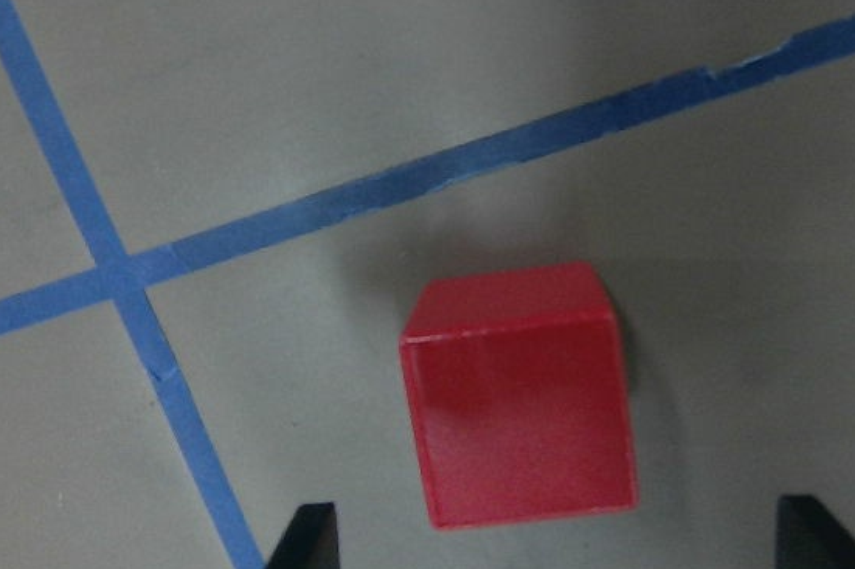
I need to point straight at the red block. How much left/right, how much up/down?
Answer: Left 0.9 centimeters; up 3.6 centimeters.
